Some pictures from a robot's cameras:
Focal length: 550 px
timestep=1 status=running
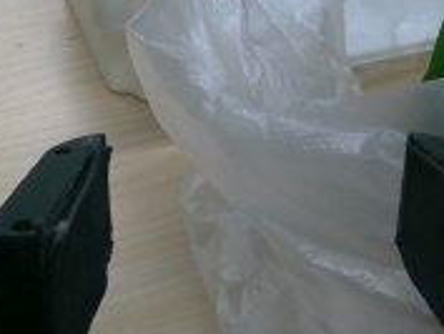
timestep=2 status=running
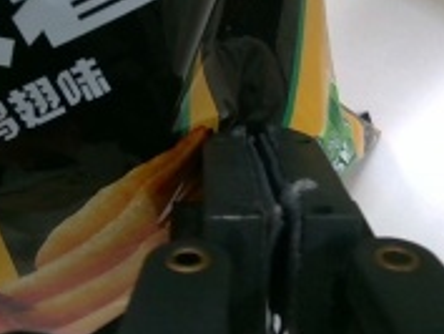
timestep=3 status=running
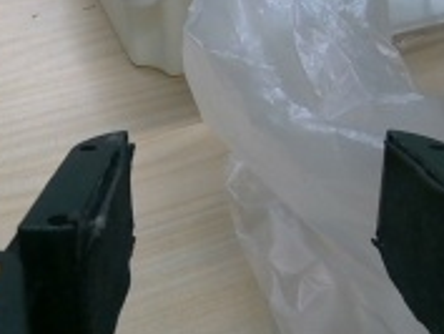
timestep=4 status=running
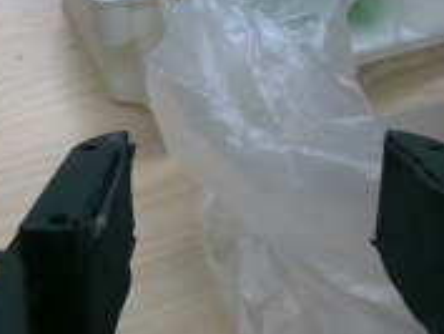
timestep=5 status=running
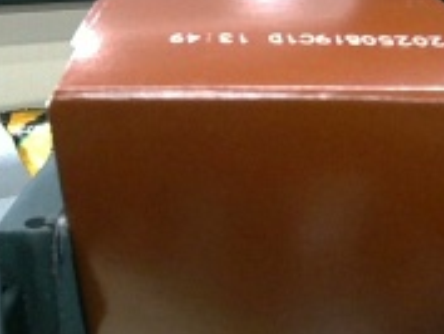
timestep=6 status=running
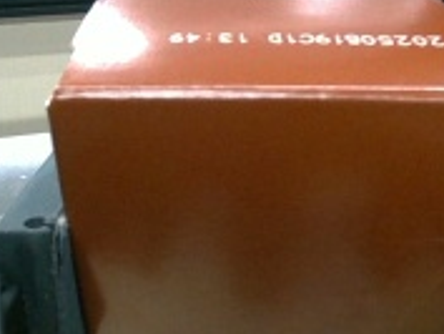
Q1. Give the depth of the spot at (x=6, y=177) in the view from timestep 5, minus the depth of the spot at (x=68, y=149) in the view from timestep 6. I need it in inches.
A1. 72.6 in.

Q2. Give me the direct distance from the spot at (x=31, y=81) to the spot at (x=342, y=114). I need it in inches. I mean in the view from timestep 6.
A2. 58.9 in.

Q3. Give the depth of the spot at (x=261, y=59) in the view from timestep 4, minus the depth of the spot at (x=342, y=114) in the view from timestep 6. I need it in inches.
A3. 5.1 in.

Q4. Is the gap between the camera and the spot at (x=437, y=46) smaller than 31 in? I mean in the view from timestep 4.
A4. Yes.

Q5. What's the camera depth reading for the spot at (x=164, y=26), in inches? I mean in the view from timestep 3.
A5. 10.1 in.

